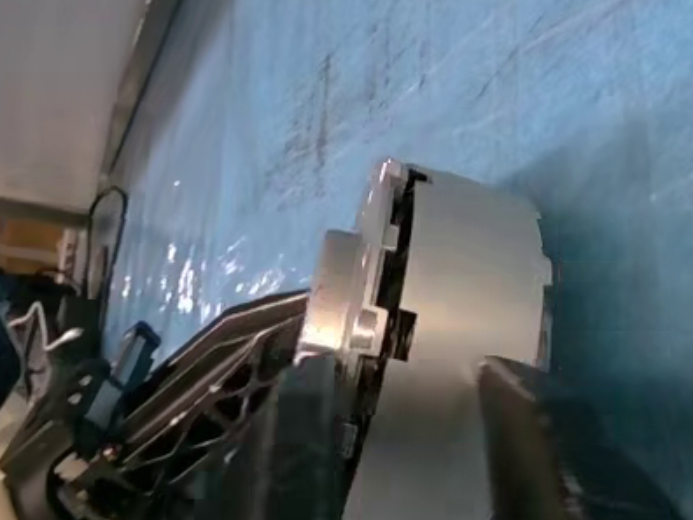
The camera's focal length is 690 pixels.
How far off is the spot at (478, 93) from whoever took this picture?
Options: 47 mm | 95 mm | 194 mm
194 mm
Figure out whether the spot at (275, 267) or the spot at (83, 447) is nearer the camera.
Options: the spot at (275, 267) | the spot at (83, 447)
the spot at (83, 447)
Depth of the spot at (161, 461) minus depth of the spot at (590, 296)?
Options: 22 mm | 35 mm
35 mm
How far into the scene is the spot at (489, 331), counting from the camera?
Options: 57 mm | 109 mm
109 mm
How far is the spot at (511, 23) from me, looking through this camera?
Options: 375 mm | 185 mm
185 mm
